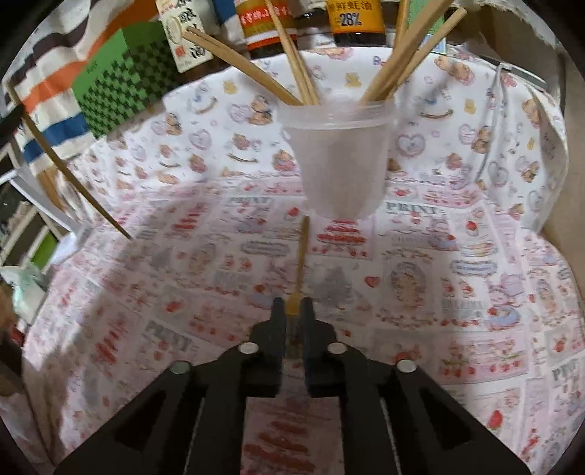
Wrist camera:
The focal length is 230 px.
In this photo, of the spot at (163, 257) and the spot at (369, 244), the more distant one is the spot at (163, 257).
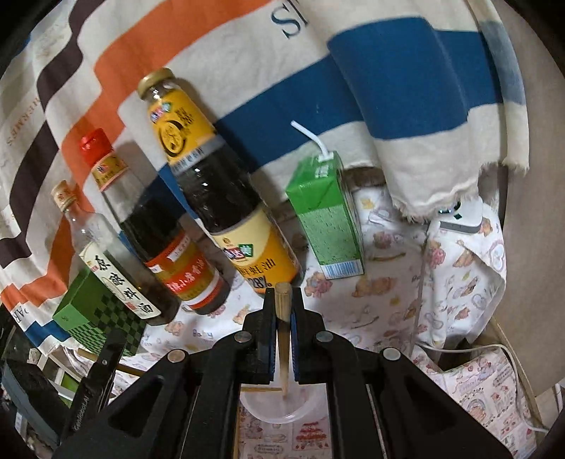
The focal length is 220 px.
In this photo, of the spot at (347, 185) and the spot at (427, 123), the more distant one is the spot at (347, 185).
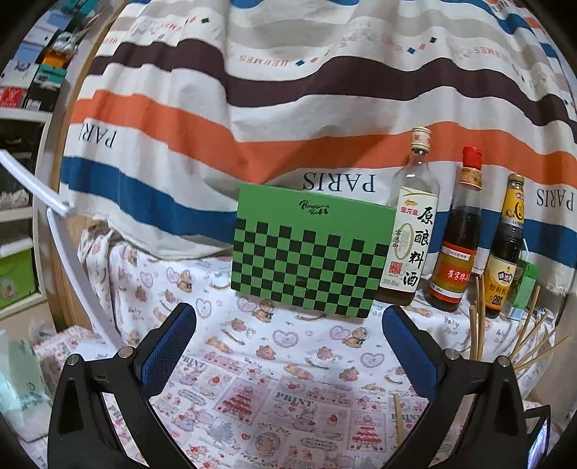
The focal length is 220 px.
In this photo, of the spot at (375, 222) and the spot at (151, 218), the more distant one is the spot at (151, 218).
